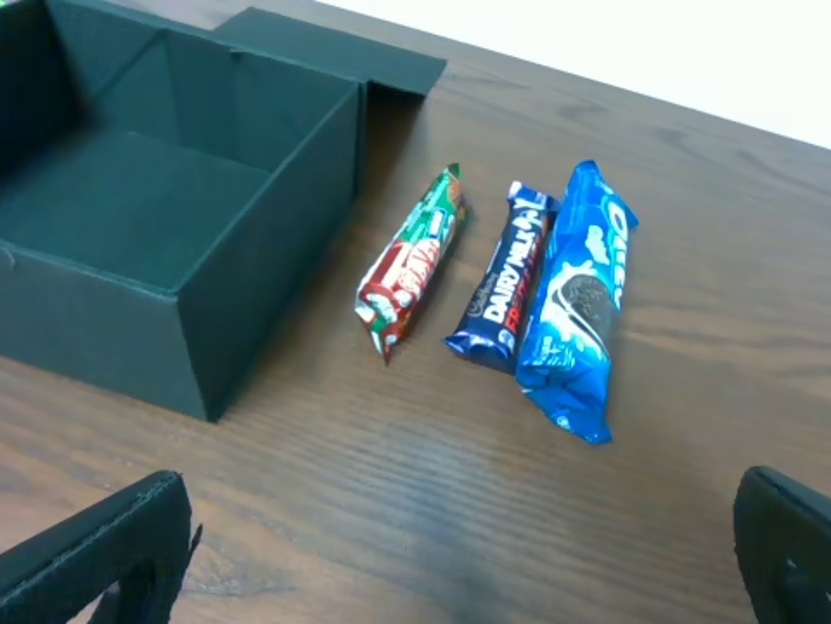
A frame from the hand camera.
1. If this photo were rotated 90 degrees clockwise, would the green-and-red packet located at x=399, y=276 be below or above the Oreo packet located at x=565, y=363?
Above
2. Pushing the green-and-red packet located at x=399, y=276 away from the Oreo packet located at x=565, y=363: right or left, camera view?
Left
